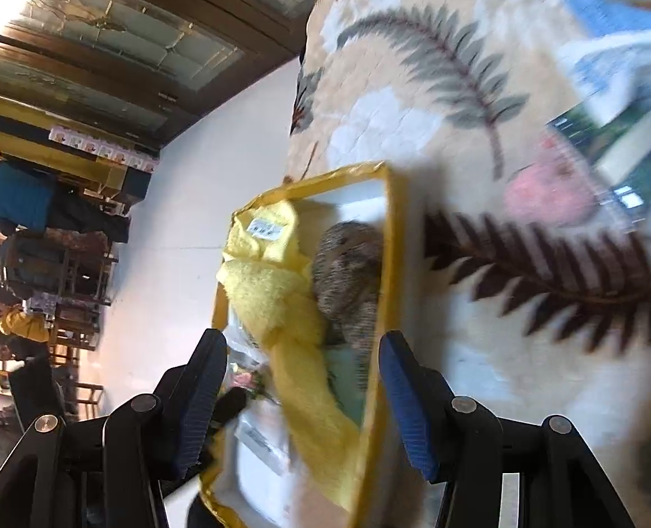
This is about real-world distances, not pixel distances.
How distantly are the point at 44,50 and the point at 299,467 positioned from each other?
2.029 m

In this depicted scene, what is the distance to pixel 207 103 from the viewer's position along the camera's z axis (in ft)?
5.274

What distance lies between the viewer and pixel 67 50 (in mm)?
1091

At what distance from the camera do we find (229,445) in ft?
0.960

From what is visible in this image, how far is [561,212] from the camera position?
132 millimetres

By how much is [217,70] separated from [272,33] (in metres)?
0.403

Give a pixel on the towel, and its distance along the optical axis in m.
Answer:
(284, 304), 0.208 m

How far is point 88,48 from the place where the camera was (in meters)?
1.113

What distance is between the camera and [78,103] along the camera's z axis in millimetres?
1642

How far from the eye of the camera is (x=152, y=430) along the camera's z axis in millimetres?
69

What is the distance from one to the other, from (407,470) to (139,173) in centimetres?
262.5

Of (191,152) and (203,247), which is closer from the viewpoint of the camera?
(203,247)

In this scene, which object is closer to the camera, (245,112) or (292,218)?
(292,218)

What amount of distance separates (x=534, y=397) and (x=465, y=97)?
0.184 metres

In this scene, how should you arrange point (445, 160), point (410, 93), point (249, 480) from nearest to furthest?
point (445, 160), point (410, 93), point (249, 480)

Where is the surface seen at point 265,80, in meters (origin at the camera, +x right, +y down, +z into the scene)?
(-0.246, -0.779, 1.308)

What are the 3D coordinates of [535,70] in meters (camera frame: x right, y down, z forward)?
(0.133, -0.118, 0.160)

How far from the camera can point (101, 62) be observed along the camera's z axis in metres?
1.231
